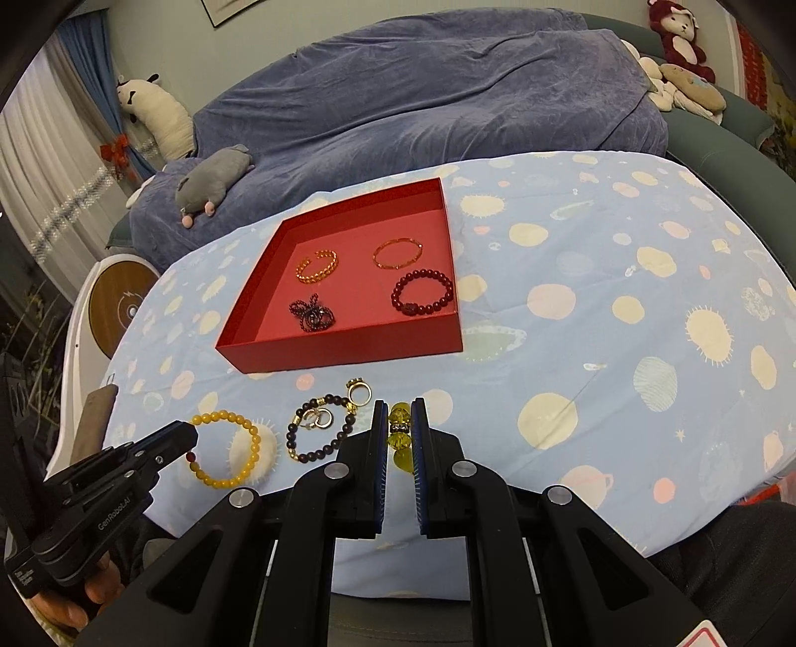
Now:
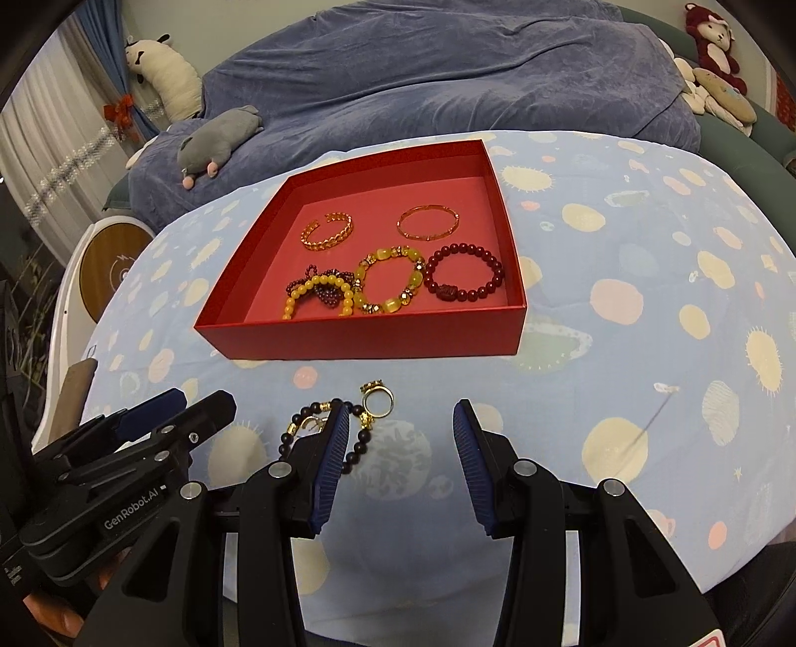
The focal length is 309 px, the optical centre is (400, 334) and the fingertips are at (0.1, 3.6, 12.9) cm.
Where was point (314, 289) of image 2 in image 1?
[309, 314]
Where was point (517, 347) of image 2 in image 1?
[462, 346]
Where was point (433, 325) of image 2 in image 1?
[398, 334]
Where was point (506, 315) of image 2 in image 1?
[452, 323]
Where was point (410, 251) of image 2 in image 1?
[382, 279]
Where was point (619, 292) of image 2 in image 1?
[553, 294]
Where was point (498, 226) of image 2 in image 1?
[449, 253]
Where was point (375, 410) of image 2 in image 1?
[358, 400]
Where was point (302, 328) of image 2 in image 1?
[300, 343]
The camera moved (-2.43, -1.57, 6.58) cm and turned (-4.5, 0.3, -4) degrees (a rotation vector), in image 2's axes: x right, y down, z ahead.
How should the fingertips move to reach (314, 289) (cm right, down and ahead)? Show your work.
Match in image 1: (309, 314)
Lens distortion: small
Without the rotation = (309, 314) rotated by (4.5, -0.3, 4) degrees = (309, 283)
Disparity in y = 283 − 289 = -6 px, too small to triangulate
Depth by eye ≈ 25.9 cm
Right of the camera ≈ -7.4 cm
Down from the camera ≈ -3.9 cm
Offset = (right, down, depth) − fingertips = (-7.4, -3.9, 25.9) − (0.1, 3.6, 12.9) = (-7.5, -7.5, 13.0) cm
Between the fingers? no
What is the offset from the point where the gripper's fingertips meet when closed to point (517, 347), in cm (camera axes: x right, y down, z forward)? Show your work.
Match in image 1: (462, 346)
Lens distortion: too large to triangulate
Depth by eye ≈ 18.2 cm
Right of the camera ≈ 7.3 cm
Down from the camera ≈ 0.8 cm
Offset = (right, down, depth) − fingertips = (7.3, 0.8, 18.2) − (0.1, 3.6, 12.9) = (7.2, -2.8, 5.3) cm
Between the fingers? no
